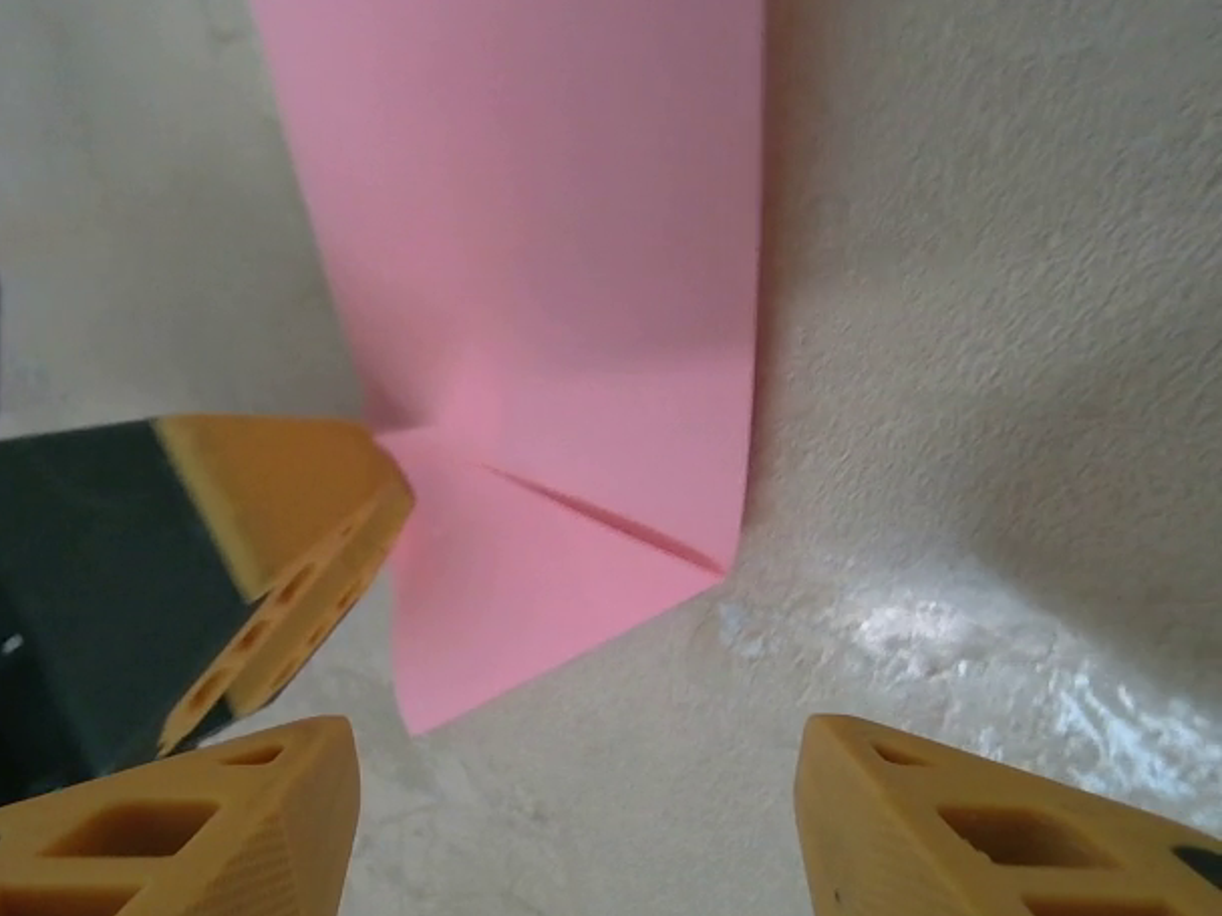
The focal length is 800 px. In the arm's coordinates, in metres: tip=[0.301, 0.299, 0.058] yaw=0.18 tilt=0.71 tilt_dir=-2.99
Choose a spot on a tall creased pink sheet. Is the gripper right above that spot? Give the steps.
Tall creased pink sheet: at (530, 160)
Going straight down, the gripper lands at: (770, 583)
Offset right in the image ≈ -0.046 m
Offset up in the image ≈ 0.061 m
Image right, in the arm's axes = (cos(yaw), sin(yaw)) = (cos(0.18), sin(0.18)) = (0.984, 0.179)
Image up, in the arm's axes = (-sin(yaw), cos(yaw)) = (-0.179, 0.984)
Move = offset right × image right + offset up × image up = -0.046 × (0.984, 0.179) + 0.061 × (-0.179, 0.984) = (-0.056, 0.052) m
New position = tip + move = (0.301, 0.299) + (-0.056, 0.052) = (0.245, 0.351) m
Length of the move = √((-0.056)² + 0.052²) = 0.076 m
Lined up (within 0.02 m)? 0.076 ≥ 0.02, so no
